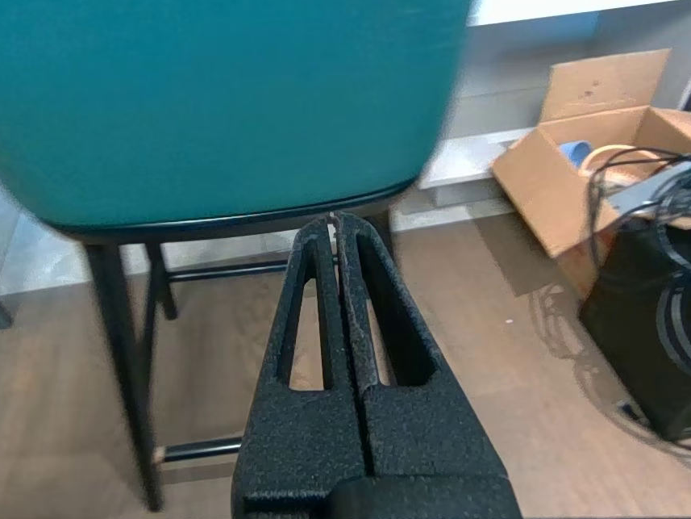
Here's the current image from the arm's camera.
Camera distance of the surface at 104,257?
46.9 cm
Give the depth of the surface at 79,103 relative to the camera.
30.1 cm
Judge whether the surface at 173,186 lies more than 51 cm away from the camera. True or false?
false
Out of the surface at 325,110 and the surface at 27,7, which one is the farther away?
the surface at 325,110
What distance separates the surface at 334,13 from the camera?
28.6 cm
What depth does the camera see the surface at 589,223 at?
90.9 cm
